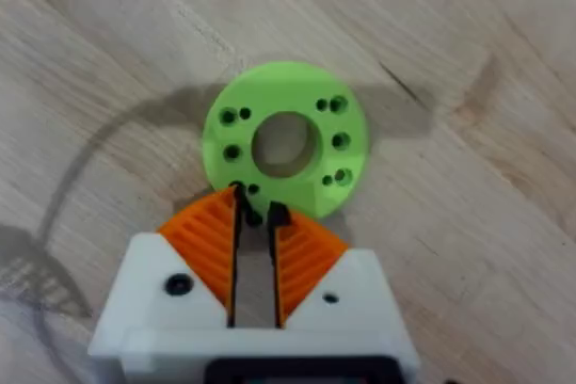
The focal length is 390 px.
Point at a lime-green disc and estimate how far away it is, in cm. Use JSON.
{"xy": [284, 85], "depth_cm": 20.6}
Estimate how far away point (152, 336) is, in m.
0.11
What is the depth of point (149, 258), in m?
0.15
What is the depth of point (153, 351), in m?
0.10
